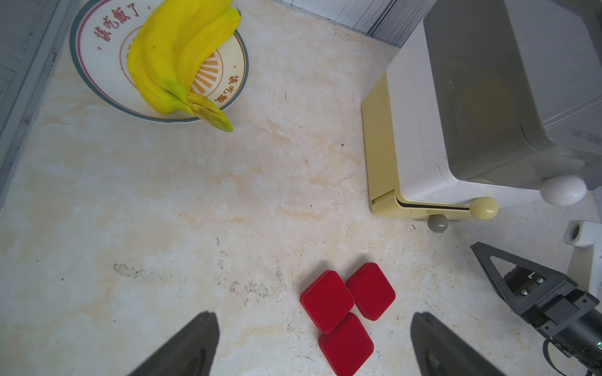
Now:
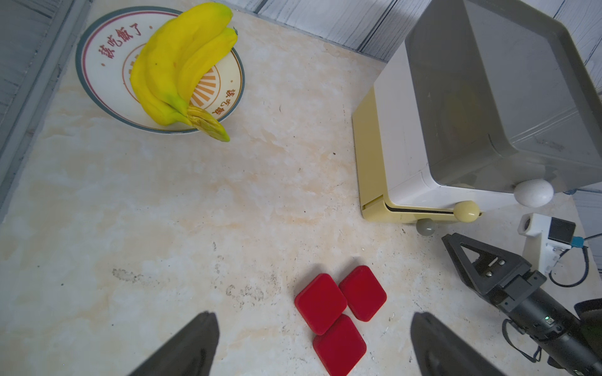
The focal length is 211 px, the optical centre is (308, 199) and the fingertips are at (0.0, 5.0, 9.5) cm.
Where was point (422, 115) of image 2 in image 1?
[441, 104]
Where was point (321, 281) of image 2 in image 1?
[328, 278]
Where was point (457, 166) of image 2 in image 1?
[480, 160]
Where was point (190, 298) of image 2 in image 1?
[193, 294]
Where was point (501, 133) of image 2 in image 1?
[537, 123]
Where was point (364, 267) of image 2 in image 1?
[372, 264]
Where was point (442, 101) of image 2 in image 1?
[465, 88]
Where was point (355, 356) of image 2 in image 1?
[362, 355]
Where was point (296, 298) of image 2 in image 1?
[302, 295]
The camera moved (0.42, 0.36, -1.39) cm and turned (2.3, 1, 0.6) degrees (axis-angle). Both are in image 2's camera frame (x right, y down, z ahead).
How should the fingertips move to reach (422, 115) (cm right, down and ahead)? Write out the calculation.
Match in image 1: (441, 104)
Lens distortion: small
With the camera's turn undone = (441, 104) rotated by (-2.3, -1, -0.6) degrees = (433, 114)
Parallax in x = 433 - 422 = 11 px
Pixels from centre = 433 - 308 = 125 px
Depth = (focal length * move right - pixels from centre * move ahead) / parallax = (211 * 0.42 - 125 * (-1.39)) / 11 = (88.62 - (-173.75)) / 11 = 262.37 / 11 = 23.9 cm
Right of the camera: about 13.0 cm
Down from the camera: about -8.9 cm
From the fingertips = (right, down, depth) - fingertips = (13.0, -8.9, 23.9) - (0.0, 5.0, 9.5) = (13.0, -13.9, 14.4) cm
Between the fingers? no
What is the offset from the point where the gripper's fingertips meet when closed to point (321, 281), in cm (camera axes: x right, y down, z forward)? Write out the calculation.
Match in image 1: (328, 278)
Lens distortion: small
With the camera's turn undone = (328, 278) rotated by (-2.3, -1, -0.6) degrees = (325, 287)
Parallax in y = 287 - 281 = 6 px, too small to triangulate
Depth: about 28.3 cm
Right of the camera: about 1.8 cm
Down from the camera: about 10.3 cm
From the fingertips = (right, down, depth) - fingertips = (1.8, 10.3, 28.3) - (0.0, 5.0, 9.5) = (1.8, 5.3, 18.8) cm
Between the fingers? no
